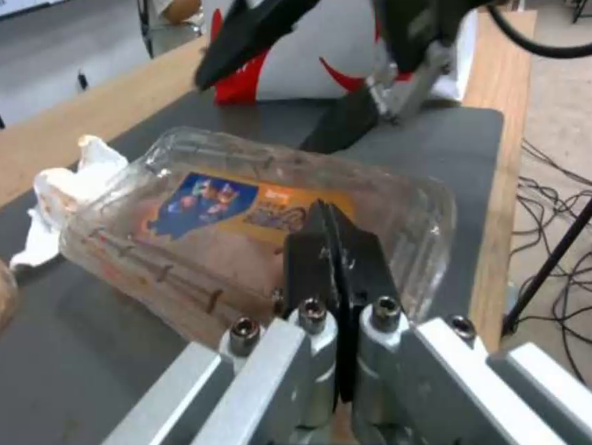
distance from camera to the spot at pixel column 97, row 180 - 274 mm
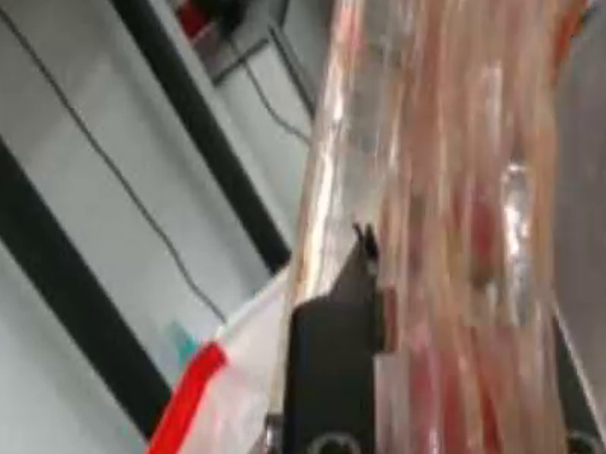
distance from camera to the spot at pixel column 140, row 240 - 1130 mm
